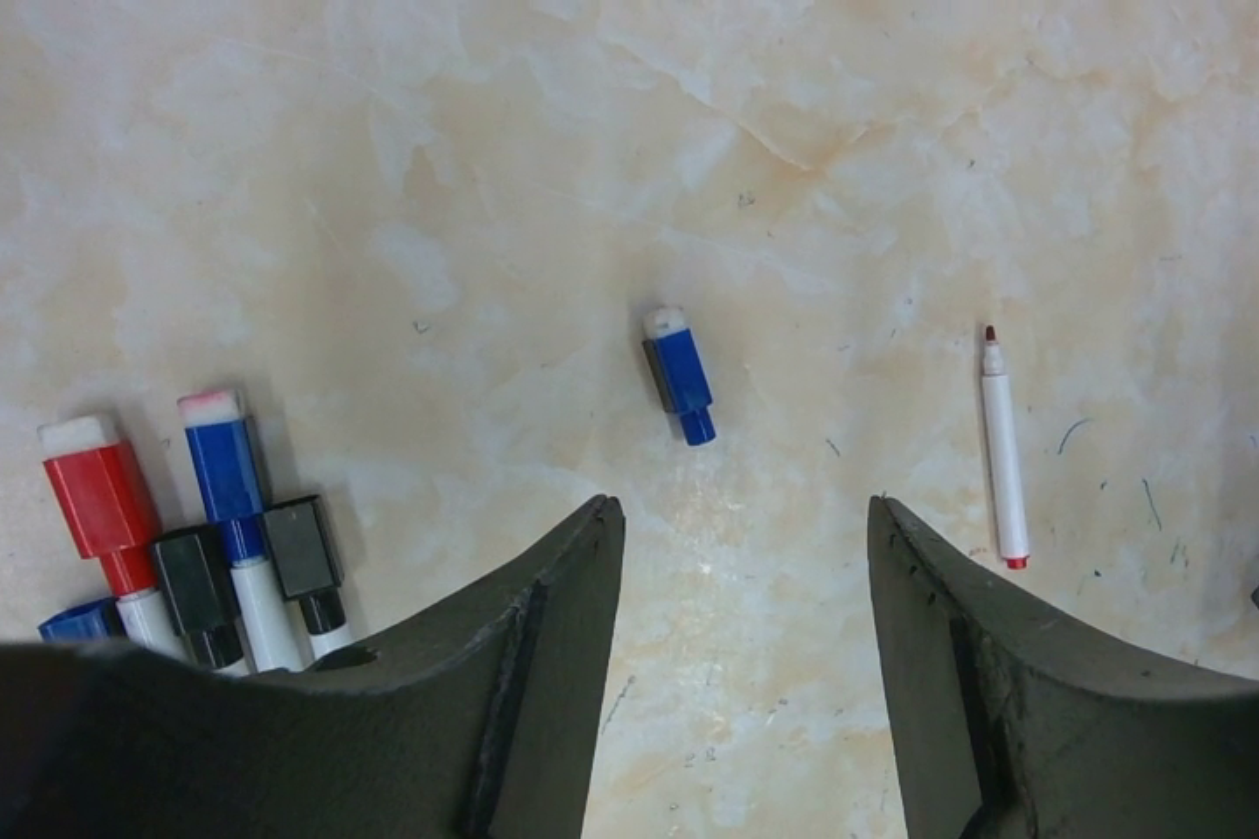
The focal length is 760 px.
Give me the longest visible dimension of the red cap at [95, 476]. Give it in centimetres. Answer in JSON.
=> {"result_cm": 3.3}
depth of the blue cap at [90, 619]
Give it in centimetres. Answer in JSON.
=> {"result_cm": 16.8}
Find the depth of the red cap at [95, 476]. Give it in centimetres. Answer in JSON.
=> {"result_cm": 16.4}
